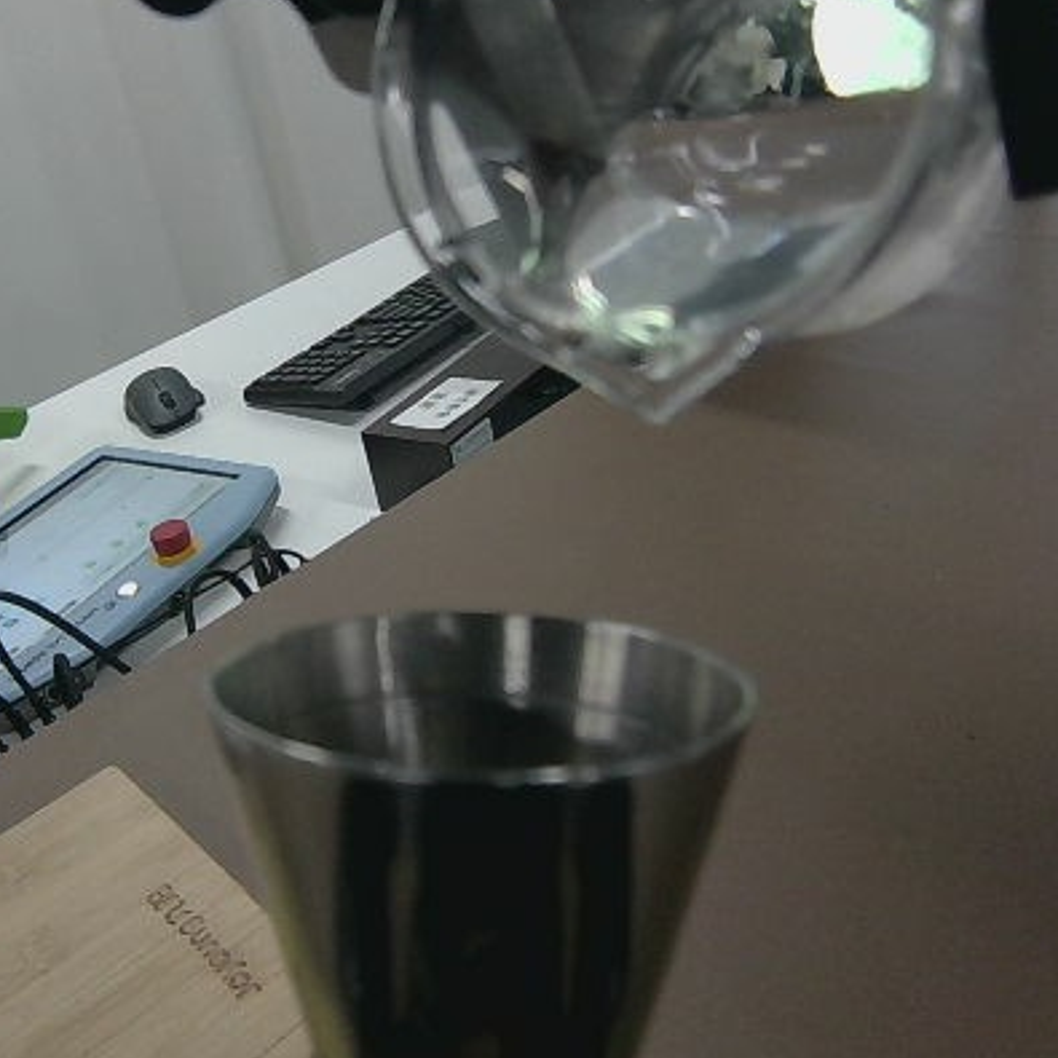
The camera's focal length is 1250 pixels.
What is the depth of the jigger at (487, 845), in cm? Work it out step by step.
Actual size ≈ 3.7 cm
Opposite edges: (250, 845), (708, 845)
Size in pixels = 708 - 250 = 458 px
Distance = focal length × actual size / size in pixels = 1250 × 3.7 / 458 = 10.1 cm
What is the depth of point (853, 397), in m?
0.716
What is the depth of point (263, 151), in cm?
249.1
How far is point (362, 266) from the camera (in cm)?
148.2
